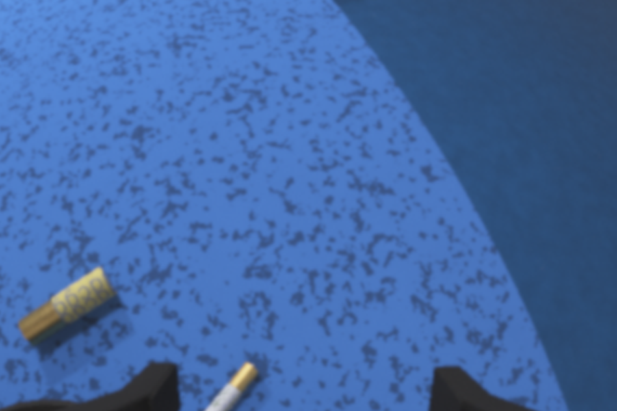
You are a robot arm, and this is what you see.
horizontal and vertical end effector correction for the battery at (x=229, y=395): 0.04 m to the left, 0.05 m down
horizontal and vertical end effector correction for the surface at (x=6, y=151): 0.27 m to the left, 0.11 m up
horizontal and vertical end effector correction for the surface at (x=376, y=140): 0.06 m to the right, 0.11 m up
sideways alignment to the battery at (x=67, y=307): 0.15 m to the left
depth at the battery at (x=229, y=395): 0.23 m
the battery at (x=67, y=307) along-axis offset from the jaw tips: 0.10 m
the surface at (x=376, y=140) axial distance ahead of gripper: 0.22 m
